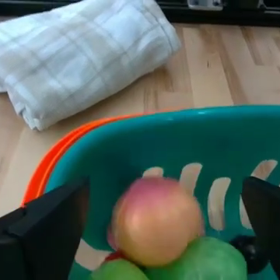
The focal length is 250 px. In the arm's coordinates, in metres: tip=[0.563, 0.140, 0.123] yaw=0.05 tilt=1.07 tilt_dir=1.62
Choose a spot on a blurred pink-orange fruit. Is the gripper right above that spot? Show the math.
Blurred pink-orange fruit: pixel (154, 220)
Where the gripper would land: (163, 222)
Offset right in the picture: about -0.005 m
Offset up in the picture: about 0.001 m
Picture right, in the arm's axes = (cos(yaw), sin(yaw)) = (cos(0.05), sin(0.05)) = (0.999, 0.050)
Picture up, in the arm's axes = (-sin(yaw), cos(yaw)) = (-0.050, 0.999)
Move = offset right * picture right + offset up * picture up = -0.005 * (0.999, 0.050) + 0.001 * (-0.050, 0.999) = (-0.005, 0.001) m
Goal = tip + move = (0.563, 0.140) + (-0.005, 0.001) = (0.558, 0.141) m
Distance to move = sqrt((-0.005)^2 + 0.001^2) = 0.005 m
Lined up (within 0.02 m)? 0.005 < 0.02, so yes
